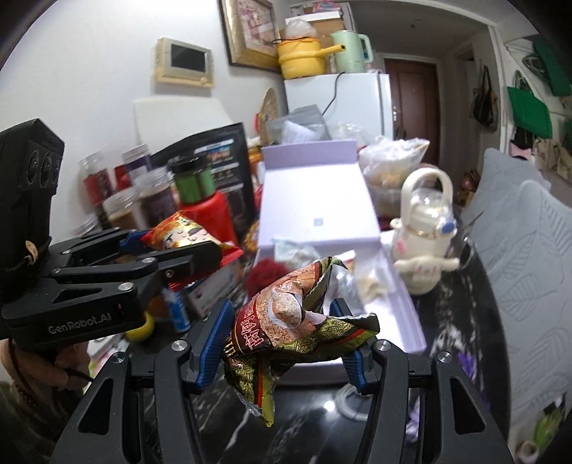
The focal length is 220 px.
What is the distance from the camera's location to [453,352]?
0.691 feet

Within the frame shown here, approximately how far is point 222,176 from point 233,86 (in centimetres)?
51.8

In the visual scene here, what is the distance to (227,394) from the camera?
23.0 centimetres

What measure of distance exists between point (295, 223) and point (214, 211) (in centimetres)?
14.8

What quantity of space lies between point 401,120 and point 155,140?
149.45 inches

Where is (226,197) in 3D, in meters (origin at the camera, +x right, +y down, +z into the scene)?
(-0.120, -0.102, 0.468)

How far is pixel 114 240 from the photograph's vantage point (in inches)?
5.28

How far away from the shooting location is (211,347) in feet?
0.258

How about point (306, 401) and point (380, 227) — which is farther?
point (380, 227)

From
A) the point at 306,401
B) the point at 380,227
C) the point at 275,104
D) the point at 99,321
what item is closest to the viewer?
the point at 99,321

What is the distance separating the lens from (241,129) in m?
0.425

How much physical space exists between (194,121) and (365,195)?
0.516 m

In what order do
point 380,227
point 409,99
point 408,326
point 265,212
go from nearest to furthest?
point 408,326, point 265,212, point 380,227, point 409,99

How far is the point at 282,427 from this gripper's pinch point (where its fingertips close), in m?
0.183

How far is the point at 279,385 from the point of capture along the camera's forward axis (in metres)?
0.236

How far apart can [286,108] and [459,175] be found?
266.9cm

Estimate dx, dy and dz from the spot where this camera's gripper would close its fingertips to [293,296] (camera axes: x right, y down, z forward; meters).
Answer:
(0.004, -0.015, -0.043)

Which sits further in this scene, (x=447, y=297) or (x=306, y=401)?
(x=447, y=297)

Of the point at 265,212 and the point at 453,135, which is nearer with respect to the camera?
the point at 265,212

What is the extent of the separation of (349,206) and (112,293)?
0.406 metres

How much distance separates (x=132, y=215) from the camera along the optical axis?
0.269m

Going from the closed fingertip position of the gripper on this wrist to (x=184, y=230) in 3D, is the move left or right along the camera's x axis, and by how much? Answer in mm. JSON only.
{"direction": "left", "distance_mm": 64}

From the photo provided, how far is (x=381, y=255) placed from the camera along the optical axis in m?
0.342

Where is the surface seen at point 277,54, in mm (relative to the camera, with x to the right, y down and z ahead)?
(-20, -964, 812)

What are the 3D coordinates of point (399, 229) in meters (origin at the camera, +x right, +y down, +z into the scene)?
(0.173, -0.020, 0.290)

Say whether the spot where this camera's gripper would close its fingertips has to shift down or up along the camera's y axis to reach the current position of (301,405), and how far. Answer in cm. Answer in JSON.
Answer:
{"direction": "down", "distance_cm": 15.6}

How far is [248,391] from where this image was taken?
7.6cm
